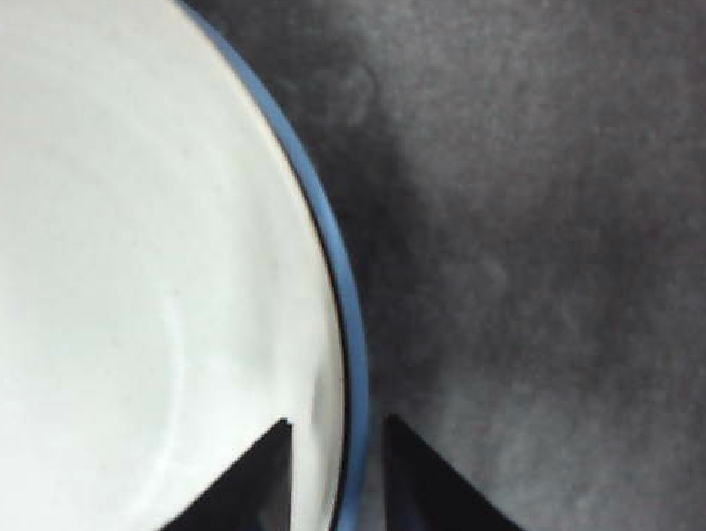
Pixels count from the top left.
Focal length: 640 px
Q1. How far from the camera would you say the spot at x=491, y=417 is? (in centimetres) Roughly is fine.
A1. 14 centimetres, roughly.

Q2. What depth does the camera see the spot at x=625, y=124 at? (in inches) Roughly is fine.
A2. Looks like 5 inches.

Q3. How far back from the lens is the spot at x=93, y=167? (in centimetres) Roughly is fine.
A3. It's 16 centimetres away.

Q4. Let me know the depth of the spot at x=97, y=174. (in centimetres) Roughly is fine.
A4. The depth is 16 centimetres.

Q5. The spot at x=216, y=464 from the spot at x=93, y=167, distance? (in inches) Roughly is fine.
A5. 3 inches or so.

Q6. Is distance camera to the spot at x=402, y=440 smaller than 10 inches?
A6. Yes

